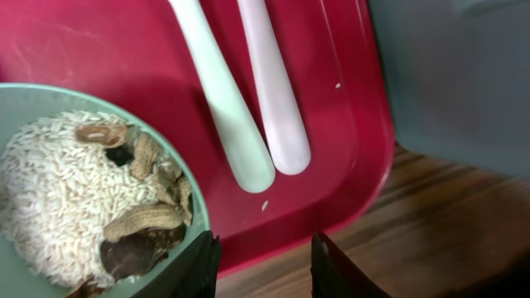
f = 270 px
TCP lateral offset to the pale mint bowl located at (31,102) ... Left: 96 millimeters.
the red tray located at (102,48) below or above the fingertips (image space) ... Above.
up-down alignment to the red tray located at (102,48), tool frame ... Up: 59 millimeters.
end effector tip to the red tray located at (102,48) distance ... 119 millimeters.
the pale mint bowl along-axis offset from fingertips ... 37 millimeters.
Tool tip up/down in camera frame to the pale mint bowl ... Up.
